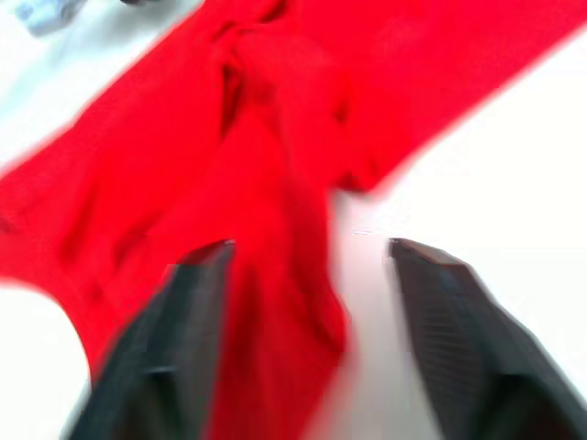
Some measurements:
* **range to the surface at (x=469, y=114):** 14 centimetres.
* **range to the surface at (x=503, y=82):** 14 centimetres.
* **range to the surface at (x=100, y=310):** 15 centimetres.
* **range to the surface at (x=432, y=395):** 8 centimetres.
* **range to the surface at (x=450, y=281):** 7 centimetres.
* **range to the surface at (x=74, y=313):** 16 centimetres.
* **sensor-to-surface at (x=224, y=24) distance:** 20 centimetres.
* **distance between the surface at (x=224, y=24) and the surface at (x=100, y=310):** 16 centimetres.
